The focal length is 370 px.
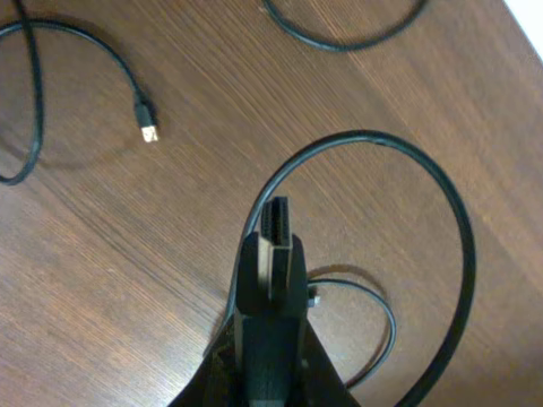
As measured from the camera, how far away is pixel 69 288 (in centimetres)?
32.4

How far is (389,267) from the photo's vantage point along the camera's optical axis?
1.241 ft

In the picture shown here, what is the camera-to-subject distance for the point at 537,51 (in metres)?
0.357

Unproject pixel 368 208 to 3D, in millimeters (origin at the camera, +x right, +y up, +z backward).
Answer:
(96, -5, -362)

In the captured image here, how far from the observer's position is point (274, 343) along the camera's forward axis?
0.221ft

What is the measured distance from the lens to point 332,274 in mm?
368

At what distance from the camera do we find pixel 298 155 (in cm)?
33.3

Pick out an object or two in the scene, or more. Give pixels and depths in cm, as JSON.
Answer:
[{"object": "wooden table", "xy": [196, 158], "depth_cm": 32.4}]

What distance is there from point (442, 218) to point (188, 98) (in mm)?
278

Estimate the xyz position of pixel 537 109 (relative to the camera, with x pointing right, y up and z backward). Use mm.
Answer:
(276, 98, -372)

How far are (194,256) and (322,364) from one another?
284mm

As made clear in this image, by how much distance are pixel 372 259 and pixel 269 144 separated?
15.8 centimetres

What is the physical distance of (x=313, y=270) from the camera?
0.364 m

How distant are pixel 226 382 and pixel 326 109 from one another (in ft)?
0.995

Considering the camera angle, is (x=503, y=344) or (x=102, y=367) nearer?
(x=102, y=367)

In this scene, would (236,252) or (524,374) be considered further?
(524,374)

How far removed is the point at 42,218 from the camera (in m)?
0.309

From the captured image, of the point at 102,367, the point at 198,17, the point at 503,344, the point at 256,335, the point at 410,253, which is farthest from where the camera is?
the point at 503,344
